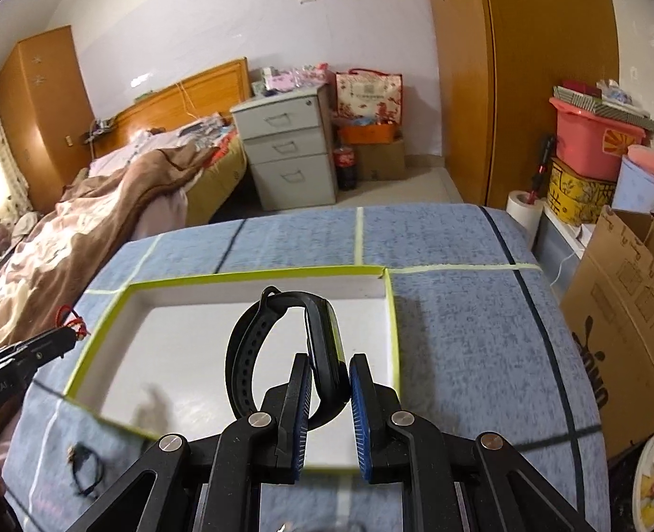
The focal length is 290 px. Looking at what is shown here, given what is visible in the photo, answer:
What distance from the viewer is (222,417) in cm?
17.5

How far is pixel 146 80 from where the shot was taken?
1414 millimetres

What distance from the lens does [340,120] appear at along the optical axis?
1370mm

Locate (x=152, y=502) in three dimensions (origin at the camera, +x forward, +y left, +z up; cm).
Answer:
(3.7, 3.7, -4.8)

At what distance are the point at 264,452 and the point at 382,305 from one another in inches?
7.24

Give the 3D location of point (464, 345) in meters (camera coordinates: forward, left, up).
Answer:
(0.190, -0.101, -0.057)

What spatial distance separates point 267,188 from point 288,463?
1.413 m

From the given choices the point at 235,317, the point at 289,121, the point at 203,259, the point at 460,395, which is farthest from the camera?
the point at 289,121

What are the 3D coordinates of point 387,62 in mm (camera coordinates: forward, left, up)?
(1280, -320, 1110)

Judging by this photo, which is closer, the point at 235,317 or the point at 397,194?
the point at 235,317

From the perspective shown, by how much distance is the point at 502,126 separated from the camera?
2.367 feet

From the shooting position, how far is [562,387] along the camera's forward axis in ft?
0.468

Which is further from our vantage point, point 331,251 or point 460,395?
point 331,251

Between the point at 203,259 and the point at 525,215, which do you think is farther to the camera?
the point at 525,215

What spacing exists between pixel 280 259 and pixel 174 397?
0.562ft

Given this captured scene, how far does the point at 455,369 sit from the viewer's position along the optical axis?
0.583 feet

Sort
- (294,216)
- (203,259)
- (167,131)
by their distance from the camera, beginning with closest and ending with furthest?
(203,259)
(294,216)
(167,131)

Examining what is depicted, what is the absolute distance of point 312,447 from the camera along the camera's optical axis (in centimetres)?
15.4

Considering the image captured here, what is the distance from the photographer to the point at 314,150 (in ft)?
4.057

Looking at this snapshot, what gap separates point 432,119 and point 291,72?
0.823 meters

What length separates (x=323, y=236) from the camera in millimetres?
318

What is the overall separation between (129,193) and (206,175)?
37.8cm

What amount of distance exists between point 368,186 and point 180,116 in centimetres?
124.5
